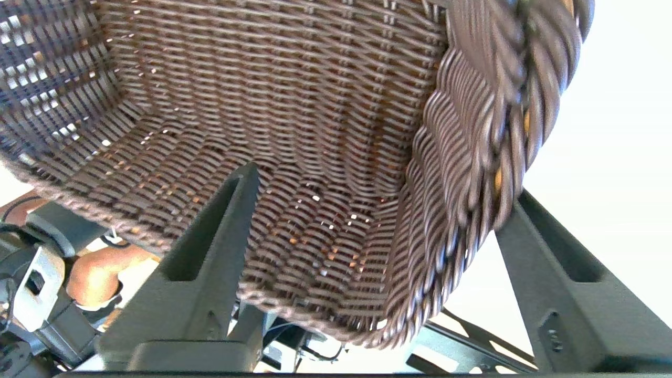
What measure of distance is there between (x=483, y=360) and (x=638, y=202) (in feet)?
0.78

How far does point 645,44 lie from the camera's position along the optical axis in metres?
0.22

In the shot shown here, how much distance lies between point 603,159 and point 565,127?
0.129 ft

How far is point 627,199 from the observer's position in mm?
272

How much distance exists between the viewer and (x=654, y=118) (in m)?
0.24

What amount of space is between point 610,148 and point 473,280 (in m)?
0.18

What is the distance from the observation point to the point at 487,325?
1.278 ft

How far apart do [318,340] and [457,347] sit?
0.22 metres

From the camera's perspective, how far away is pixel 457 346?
1.328 feet

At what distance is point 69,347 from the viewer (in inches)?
20.31

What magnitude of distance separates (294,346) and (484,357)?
0.27 m

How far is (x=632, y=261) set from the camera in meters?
0.30

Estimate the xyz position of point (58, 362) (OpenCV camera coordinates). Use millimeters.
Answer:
(-437, 270, 531)

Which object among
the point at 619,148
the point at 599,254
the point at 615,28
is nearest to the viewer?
the point at 615,28

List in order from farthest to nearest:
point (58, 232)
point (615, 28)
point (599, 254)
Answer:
point (58, 232) → point (599, 254) → point (615, 28)

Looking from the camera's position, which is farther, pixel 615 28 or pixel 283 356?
pixel 283 356

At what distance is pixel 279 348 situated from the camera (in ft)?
1.72

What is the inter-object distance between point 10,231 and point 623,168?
682 millimetres

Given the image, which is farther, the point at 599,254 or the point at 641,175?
the point at 599,254

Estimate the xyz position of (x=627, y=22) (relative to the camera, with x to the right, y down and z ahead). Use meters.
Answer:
(0.186, -0.108, 0.216)

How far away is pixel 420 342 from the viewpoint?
430 millimetres

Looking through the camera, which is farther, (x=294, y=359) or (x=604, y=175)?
(x=294, y=359)

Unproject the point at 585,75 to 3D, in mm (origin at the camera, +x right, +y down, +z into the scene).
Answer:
(177, -82, 238)
